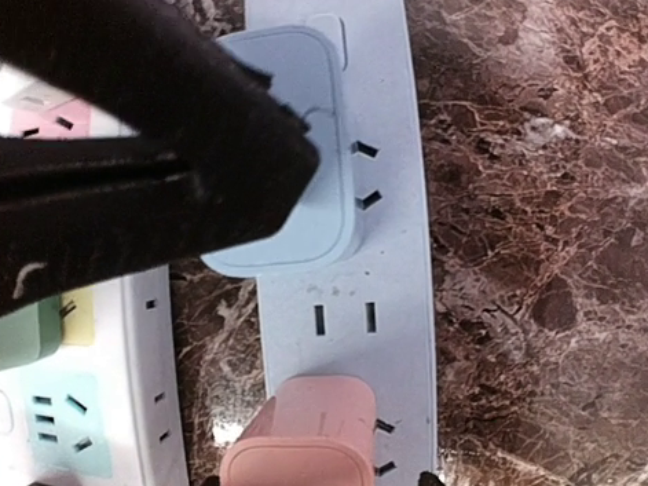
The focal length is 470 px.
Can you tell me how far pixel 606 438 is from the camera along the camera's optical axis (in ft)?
0.431

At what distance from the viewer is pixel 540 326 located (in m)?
0.135

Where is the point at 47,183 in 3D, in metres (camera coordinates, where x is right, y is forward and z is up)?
(-0.035, 0.052, 0.008)

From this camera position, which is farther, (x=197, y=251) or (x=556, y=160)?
(x=556, y=160)

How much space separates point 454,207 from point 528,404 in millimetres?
67

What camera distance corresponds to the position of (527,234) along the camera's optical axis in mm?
136

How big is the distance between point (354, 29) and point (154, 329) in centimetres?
10.2

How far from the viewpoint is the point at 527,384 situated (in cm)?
13.5

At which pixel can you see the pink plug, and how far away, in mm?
(300, 477), 73 mm

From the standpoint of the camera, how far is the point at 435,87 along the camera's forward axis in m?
0.140

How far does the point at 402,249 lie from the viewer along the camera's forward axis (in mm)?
113

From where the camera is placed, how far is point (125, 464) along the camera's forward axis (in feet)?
0.391

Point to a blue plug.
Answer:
(304,218)

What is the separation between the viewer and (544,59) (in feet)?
0.446

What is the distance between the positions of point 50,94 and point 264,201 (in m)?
0.090

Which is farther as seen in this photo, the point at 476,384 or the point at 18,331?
the point at 476,384

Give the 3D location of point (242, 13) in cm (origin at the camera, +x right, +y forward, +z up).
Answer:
(-2.8, 14.8, 7.9)

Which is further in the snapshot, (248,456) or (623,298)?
(623,298)

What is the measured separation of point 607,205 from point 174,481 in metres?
0.165

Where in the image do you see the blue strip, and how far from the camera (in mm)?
(366, 320), 114 mm
